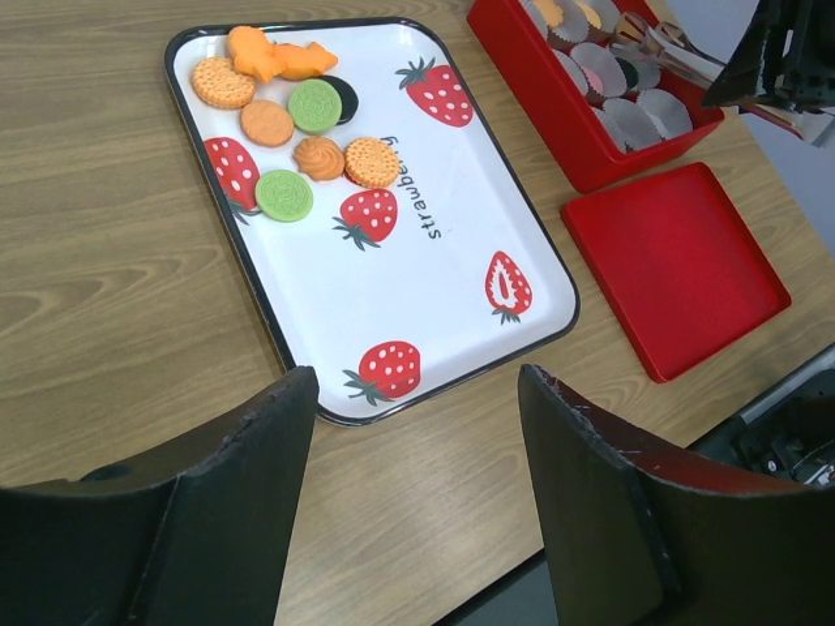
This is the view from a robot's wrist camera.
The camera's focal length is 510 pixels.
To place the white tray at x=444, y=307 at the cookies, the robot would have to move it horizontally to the left in the image.
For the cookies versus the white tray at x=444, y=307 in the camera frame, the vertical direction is up.
